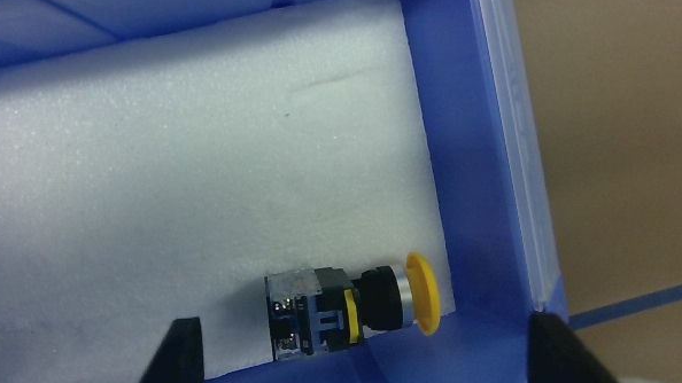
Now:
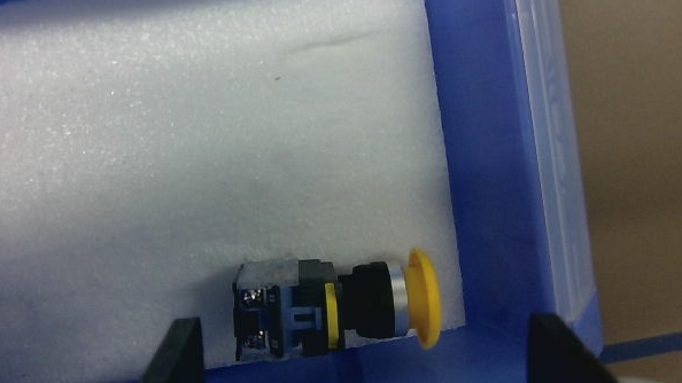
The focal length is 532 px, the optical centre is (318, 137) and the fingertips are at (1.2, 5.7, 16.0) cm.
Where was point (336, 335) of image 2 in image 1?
[356, 332]
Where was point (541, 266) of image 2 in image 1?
[517, 259]
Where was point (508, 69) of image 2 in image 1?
[483, 99]
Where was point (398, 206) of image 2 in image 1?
[395, 216]
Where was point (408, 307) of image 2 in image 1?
[412, 303]
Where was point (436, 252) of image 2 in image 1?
[428, 252]
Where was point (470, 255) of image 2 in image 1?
[457, 252]
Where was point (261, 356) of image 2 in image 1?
[292, 354]
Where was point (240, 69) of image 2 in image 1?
[254, 108]
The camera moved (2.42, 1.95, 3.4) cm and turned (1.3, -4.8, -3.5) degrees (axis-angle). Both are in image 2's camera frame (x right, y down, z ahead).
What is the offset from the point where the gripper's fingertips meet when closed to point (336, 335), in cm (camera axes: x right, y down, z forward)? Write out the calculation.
Match in image 1: (356, 332)
Lens distortion: small
Corrected for the turn = (356, 332) rotated by (-1.3, 4.8, 3.5) degrees = (389, 351)
Parallax in x = 389 - 336 = 53 px
Pixels from centre = 389 - 318 = 71 px
Depth = (focal length * move right - pixels from centre * move ahead) / parallax = (532 * 2.42 - 71 * 3.4) / 53 = (1287.44 - 241.4) / 53 = 1046.04 / 53 = 19.7 cm
Right of the camera = (x - centre x) * depth / focal length = (336 - 318) * 19.7 / 532 = 0.7 cm
Down from the camera = (y - centre y) * depth / focal length = (335 - 137) * 19.7 / 532 = 7.3 cm
Offset = (right, down, depth) - fingertips = (0.7, 7.3, 19.7) - (1.2, 5.7, 16.0) = (-0.5, 1.6, 3.7) cm
Between the fingers? no
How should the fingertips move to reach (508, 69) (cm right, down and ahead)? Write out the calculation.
Match in image 1: (483, 99)
Lens distortion: small
Corrected for the turn = (483, 99) rotated by (-1.3, 4.8, 3.5) degrees = (535, 122)
Parallax in y = 122 - 69 = 53 px
Pixels from centre = 122 - 137 = -15 px
Depth = (focal length * move down - pixels from centre * move ahead) / parallax = (532 * 1.95 - (-15) * 3.4) / 53 = (1037.4 - (-51)) / 53 = 1088.4 / 53 = 20.5 cm
Right of the camera = (x - centre x) * depth / focal length = (508 - 318) * 20.5 / 532 = 7.3 cm
Down from the camera = (y - centre y) * depth / focal length = (69 - 137) * 20.5 / 532 = -2.6 cm
Offset = (right, down, depth) - fingertips = (7.3, -2.6, 20.5) - (1.2, 5.7, 16.0) = (6.1, -8.3, 4.5) cm
Between the fingers? no
